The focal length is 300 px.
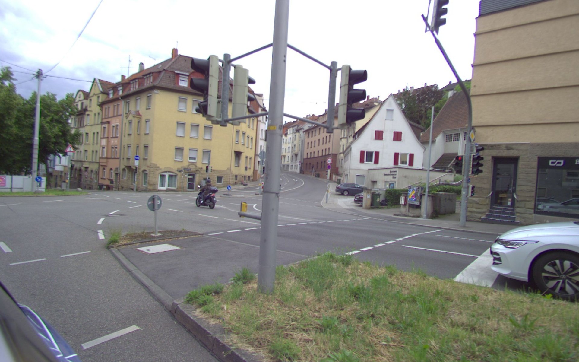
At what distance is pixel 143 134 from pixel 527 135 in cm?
3988

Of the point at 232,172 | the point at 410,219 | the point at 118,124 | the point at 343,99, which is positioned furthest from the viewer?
the point at 118,124

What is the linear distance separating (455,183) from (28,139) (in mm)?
43013

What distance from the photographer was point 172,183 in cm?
3974

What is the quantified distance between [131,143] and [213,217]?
1365 inches

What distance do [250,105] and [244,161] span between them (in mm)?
43779

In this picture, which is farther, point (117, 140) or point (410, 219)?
point (117, 140)

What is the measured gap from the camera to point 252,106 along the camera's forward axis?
4027 mm

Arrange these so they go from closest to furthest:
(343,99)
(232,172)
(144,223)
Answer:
(343,99)
(144,223)
(232,172)

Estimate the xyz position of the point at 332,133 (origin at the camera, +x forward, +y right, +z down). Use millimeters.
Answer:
(67457, 10700, -10065)

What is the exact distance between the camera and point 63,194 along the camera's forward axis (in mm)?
21158

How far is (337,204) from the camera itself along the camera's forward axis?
85.6 feet

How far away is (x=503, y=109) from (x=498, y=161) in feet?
7.93

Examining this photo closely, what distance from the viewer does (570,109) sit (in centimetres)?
1277

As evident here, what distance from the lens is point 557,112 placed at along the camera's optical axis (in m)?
13.1

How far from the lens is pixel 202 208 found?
601 inches

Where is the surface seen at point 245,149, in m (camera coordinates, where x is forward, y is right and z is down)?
(47.69, -6.19, -4.74)

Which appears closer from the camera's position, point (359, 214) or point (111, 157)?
point (359, 214)

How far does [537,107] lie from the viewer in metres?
13.5

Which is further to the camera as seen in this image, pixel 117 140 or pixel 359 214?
pixel 117 140

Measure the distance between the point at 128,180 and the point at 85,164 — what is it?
18.7m

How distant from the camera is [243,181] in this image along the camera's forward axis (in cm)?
4665

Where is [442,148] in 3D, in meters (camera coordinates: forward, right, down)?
(46.50, 24.34, -4.78)
